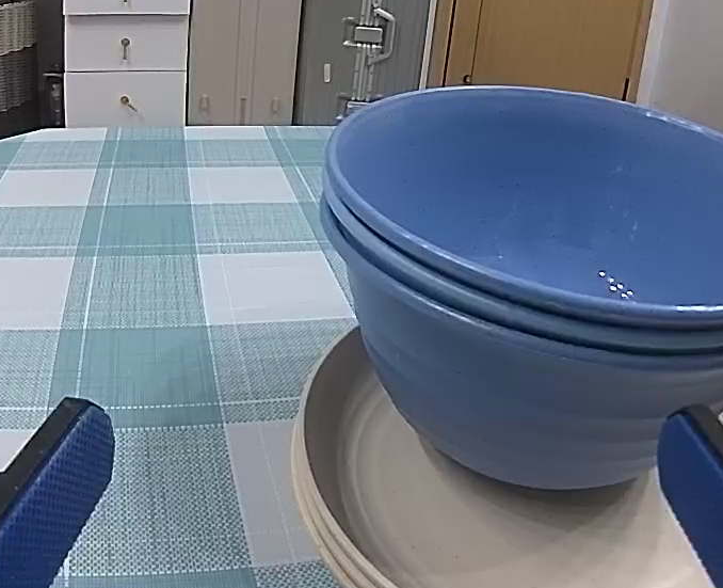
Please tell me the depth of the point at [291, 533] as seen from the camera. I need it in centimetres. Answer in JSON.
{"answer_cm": 26.7}

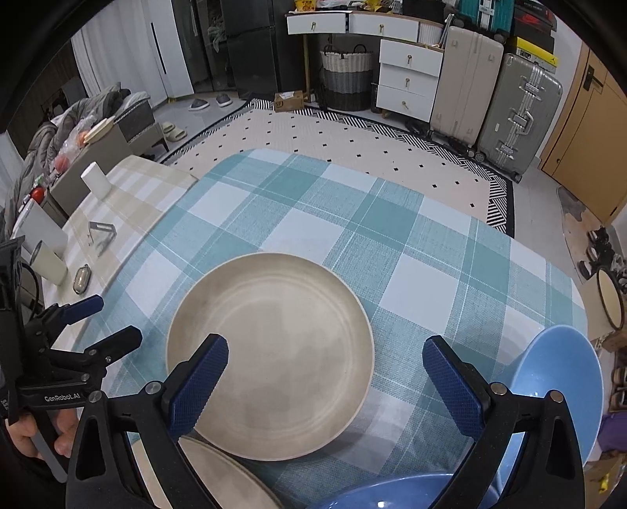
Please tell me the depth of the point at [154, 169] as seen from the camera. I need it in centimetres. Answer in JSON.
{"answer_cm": 62.6}

